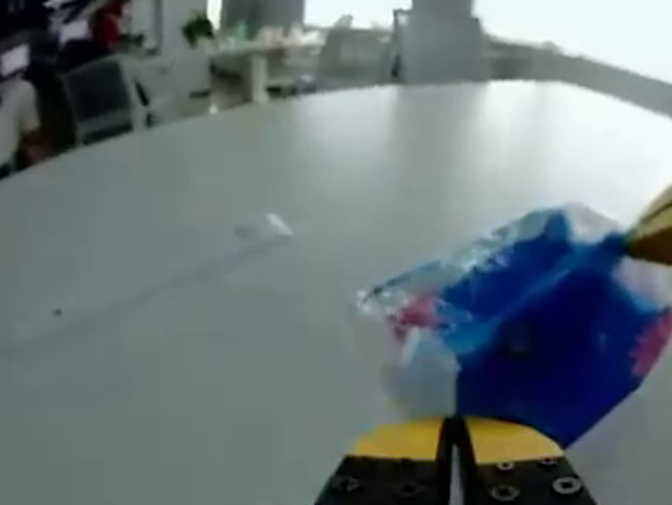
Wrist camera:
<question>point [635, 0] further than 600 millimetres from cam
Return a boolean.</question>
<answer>true</answer>
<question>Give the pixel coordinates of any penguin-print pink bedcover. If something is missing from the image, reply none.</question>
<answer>none</answer>
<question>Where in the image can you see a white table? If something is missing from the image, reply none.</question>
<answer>[172, 353]</answer>
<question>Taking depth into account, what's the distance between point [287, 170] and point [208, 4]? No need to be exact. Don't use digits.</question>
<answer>five thousand five hundred five millimetres</answer>
